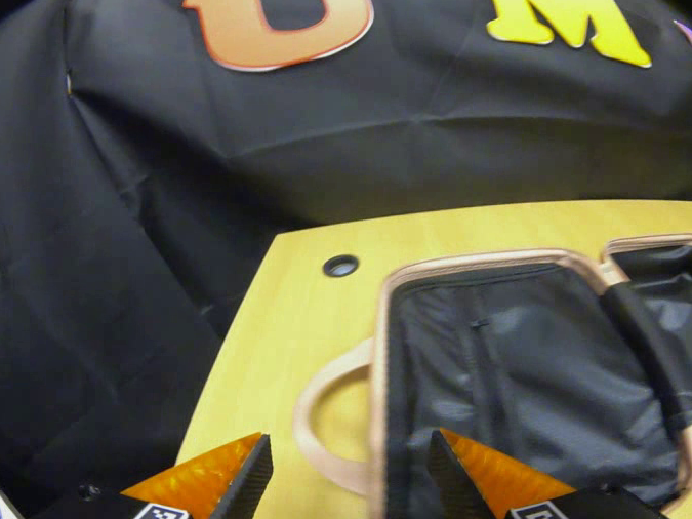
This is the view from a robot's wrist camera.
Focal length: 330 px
pixel (296, 165) z-depth ... 0.495 m
pixel (205, 303) z distance from camera ... 0.606 m
pixel (221, 390) distance from lens ... 0.256 m
viewer distance to pixel (417, 255) ... 0.415 m
measured depth of pixel (124, 423) ... 0.428 m
3D dist pixel (124, 423) to pixel (439, 214) ... 0.713 m
